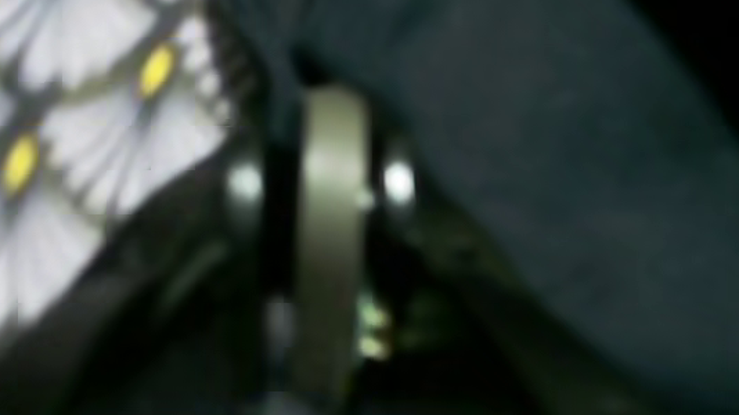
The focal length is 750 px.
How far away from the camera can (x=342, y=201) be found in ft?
0.30

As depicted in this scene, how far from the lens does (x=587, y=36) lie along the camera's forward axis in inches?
4.89

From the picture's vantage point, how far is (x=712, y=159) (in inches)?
4.90

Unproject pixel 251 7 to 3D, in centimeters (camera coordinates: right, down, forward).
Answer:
(-1.9, -3.1, 11.5)

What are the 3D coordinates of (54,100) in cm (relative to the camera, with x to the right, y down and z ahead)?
(-5.1, -1.7, 11.7)

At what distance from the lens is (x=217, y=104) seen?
118 mm

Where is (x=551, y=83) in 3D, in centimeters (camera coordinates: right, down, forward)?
(2.8, -2.0, 12.2)

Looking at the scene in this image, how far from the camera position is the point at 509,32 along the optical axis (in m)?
0.12

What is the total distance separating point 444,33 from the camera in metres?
0.12

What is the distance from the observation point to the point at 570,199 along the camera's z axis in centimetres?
12.0

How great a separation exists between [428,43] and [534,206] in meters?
0.03

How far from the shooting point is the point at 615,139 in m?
0.12

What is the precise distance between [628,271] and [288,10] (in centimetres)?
6.6

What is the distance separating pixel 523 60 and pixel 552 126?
0.01 m

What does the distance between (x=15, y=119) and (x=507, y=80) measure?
3.12 inches

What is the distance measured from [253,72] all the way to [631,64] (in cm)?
6.0

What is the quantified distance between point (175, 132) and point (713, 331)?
0.286ft

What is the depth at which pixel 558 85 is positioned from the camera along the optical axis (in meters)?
0.12
